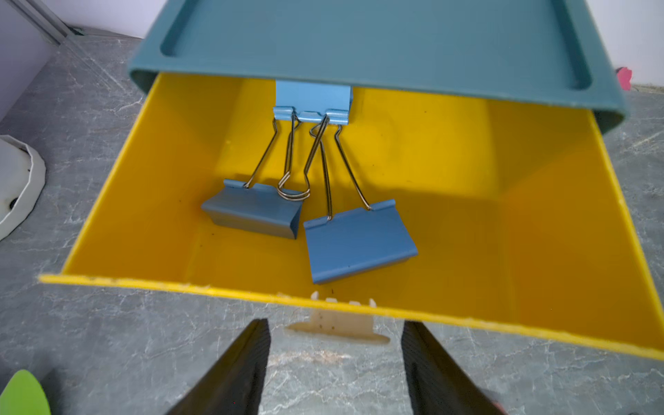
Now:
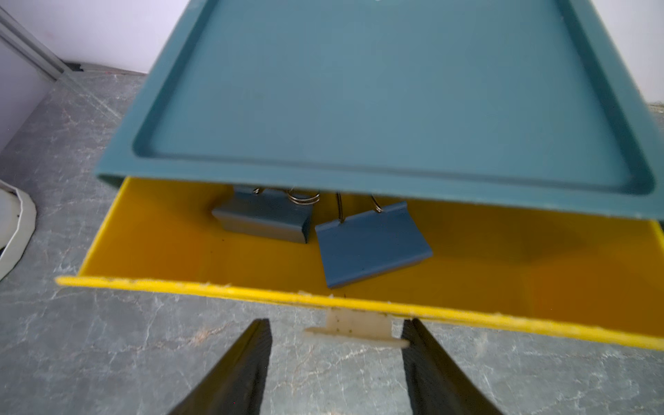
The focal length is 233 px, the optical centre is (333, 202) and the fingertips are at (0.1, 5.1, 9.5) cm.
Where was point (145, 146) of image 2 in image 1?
[171, 49]
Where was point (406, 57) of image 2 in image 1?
out of view
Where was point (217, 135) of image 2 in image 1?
[231, 43]
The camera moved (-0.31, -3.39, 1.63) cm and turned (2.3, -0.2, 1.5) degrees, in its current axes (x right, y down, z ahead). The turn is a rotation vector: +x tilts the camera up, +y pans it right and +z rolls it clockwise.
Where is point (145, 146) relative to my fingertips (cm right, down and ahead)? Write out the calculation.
In image 1: (171, 49)
Lens distortion: small, but non-square pixels can throw off triangulation
Estimated depth ≈ 8.0 cm
Right of the camera = (x - centre x) * depth / focal length = (145 - 333) * 8.0 / 233 = -6.5 cm
Down from the camera = (y - centre y) * depth / focal length = (146 - 202) * 8.0 / 233 = -1.9 cm
From the fingertips = (right, down, depth) - fingertips = (-6.5, -1.9, 8.0) - (0.1, 5.1, 9.5) = (-6.6, -7.0, -1.5) cm
Between the fingers? no
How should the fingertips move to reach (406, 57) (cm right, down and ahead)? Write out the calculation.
In image 1: out of view, so can't triangulate
Estimated depth ≈ 9.3 cm
Right of the camera ≈ 2.9 cm
Down from the camera ≈ -5.4 cm
From the fingertips = (right, down, depth) - fingertips = (2.9, -5.4, 9.3) - (0.1, 5.1, 9.5) = (2.8, -10.5, -0.2) cm
Between the fingers? no
